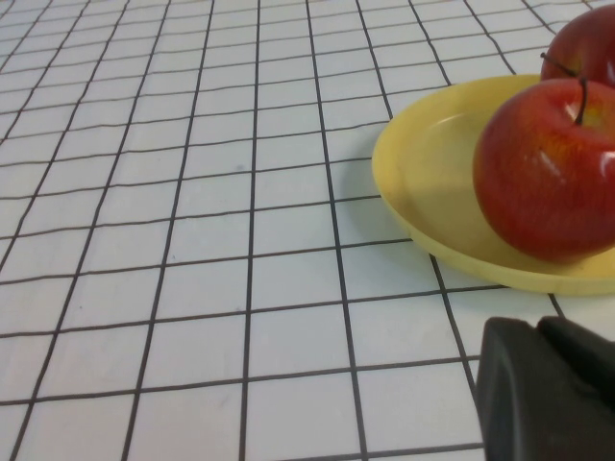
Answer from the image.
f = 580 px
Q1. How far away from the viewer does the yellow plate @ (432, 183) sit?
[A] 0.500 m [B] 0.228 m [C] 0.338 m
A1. C

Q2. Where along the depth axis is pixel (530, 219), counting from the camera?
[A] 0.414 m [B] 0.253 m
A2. B

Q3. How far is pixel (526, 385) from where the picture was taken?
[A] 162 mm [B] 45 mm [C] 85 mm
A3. C

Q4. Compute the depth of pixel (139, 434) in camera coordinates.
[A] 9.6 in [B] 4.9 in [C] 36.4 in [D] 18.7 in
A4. A

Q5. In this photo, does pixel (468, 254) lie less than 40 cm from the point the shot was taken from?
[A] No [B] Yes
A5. B

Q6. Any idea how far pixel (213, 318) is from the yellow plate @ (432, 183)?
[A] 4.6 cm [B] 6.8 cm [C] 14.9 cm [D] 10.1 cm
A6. C

